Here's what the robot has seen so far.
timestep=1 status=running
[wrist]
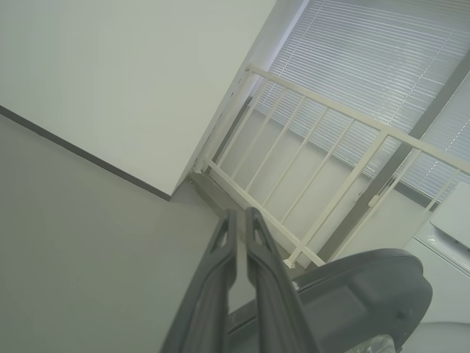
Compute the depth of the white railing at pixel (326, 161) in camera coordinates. 1.35 m
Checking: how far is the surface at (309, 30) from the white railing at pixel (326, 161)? 0.93 m
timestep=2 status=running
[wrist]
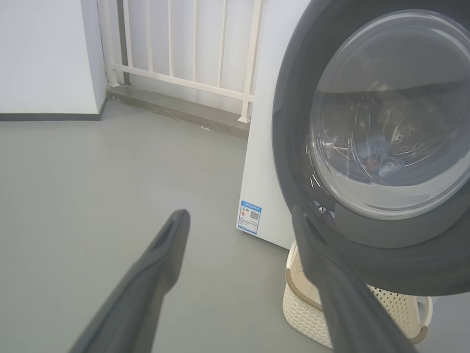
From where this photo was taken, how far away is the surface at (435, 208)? 0.46 m
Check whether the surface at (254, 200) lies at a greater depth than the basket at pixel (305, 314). Yes
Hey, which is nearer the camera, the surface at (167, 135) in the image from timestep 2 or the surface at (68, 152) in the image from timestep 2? The surface at (68, 152) in the image from timestep 2
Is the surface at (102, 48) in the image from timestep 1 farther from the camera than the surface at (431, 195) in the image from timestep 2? Yes
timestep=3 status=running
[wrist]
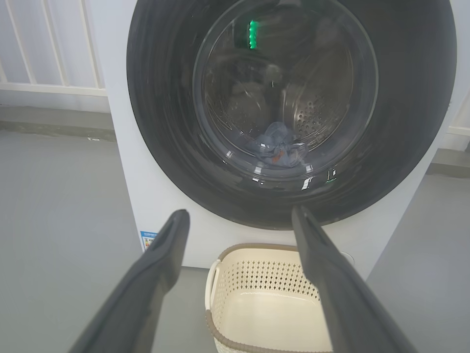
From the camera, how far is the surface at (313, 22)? 0.36 m
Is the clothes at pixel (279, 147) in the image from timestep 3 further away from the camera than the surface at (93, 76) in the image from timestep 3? No
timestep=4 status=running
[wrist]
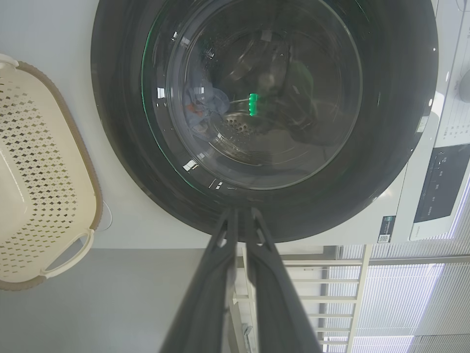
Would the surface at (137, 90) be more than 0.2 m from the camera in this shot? Yes
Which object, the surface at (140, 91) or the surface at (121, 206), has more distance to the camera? The surface at (121, 206)
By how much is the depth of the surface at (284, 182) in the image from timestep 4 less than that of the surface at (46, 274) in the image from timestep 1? 0.29 m
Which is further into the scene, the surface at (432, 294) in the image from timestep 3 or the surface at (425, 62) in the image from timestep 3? The surface at (432, 294) in the image from timestep 3
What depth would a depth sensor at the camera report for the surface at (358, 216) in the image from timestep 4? 0.43 m
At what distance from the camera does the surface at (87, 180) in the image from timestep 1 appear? 1.22 m
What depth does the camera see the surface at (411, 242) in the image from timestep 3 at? 0.81 m
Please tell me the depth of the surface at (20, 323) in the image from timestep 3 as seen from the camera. 0.50 m
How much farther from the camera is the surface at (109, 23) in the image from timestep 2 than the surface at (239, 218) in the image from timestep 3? 0.98 m
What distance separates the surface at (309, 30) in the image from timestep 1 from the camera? 1.61 m
